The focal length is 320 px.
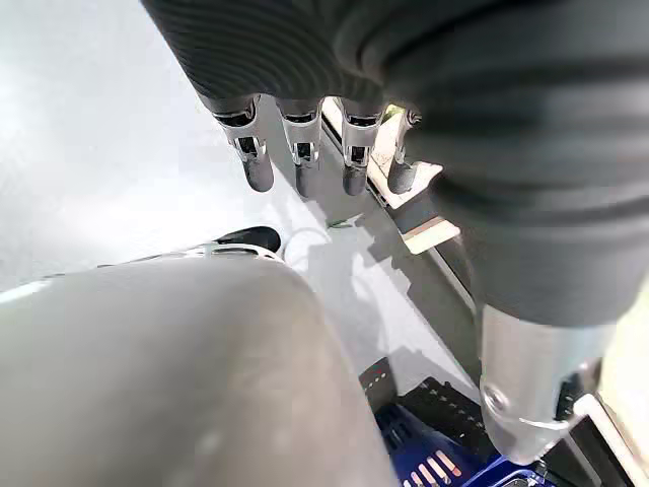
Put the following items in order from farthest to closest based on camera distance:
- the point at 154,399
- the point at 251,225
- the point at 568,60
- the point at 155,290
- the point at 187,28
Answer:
the point at 251,225
the point at 155,290
the point at 154,399
the point at 187,28
the point at 568,60

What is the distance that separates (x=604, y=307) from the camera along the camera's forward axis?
5.4 centimetres

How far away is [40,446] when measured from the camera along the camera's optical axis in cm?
8.3

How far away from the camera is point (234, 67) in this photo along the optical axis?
81 mm

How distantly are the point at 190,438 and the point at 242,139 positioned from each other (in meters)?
0.122

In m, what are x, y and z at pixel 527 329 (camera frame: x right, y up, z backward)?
(0.038, -0.013, -0.063)

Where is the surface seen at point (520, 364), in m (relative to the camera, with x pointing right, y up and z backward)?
(0.042, -0.022, -0.071)

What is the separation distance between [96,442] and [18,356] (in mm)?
50

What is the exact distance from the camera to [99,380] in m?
0.101

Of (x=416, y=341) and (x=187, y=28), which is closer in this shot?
(x=187, y=28)

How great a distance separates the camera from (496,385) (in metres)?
0.080

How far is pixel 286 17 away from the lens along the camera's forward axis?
0.210 feet

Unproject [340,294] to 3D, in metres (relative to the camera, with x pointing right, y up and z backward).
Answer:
(0.016, -0.061, -0.619)

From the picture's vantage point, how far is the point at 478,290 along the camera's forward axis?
2.58 inches

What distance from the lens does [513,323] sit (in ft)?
0.210

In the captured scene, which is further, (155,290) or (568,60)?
(155,290)

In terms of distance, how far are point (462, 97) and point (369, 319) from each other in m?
0.607

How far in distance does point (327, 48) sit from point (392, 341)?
620 millimetres

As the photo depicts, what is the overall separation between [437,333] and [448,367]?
7.4cm

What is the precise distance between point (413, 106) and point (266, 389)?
0.108 meters

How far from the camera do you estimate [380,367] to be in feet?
2.057

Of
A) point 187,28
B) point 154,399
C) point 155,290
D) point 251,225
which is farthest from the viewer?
point 251,225
